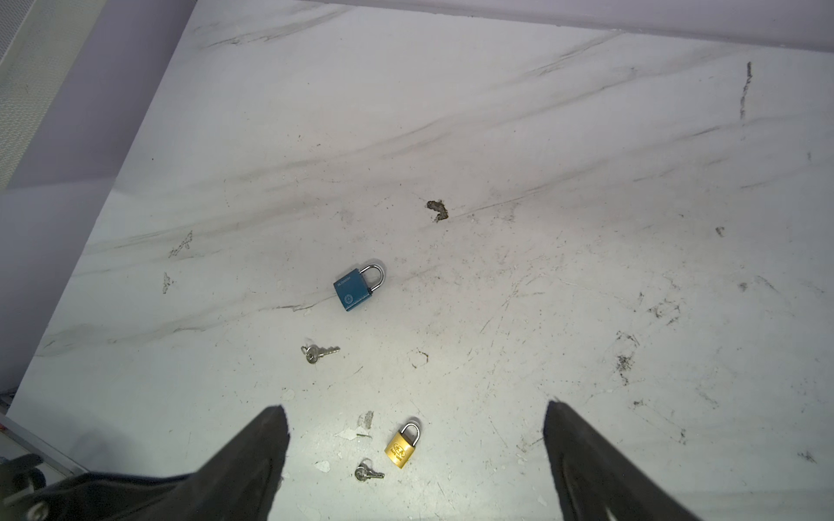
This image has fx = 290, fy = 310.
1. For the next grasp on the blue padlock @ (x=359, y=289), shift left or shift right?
left
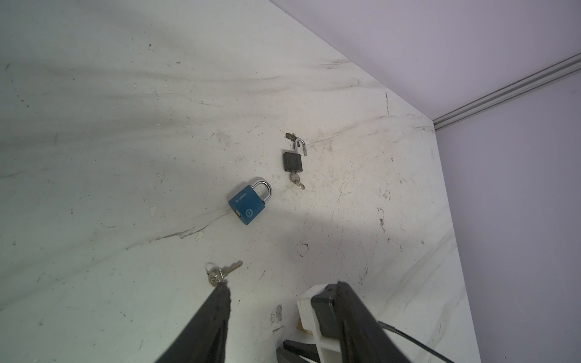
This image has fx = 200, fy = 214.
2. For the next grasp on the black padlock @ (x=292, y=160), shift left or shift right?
right
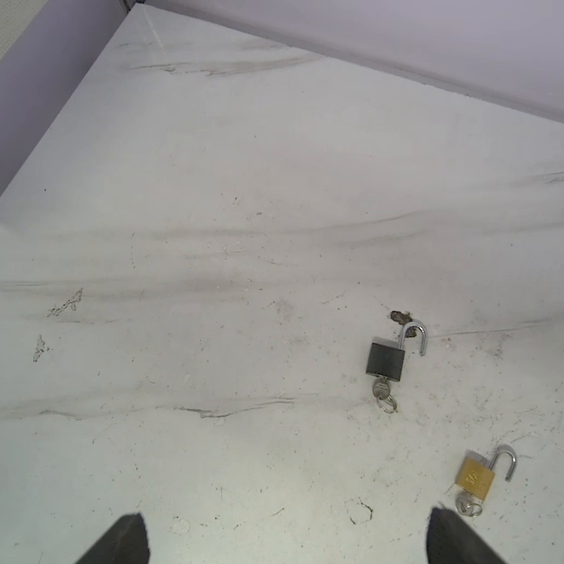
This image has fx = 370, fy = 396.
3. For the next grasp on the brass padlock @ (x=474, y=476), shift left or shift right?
right
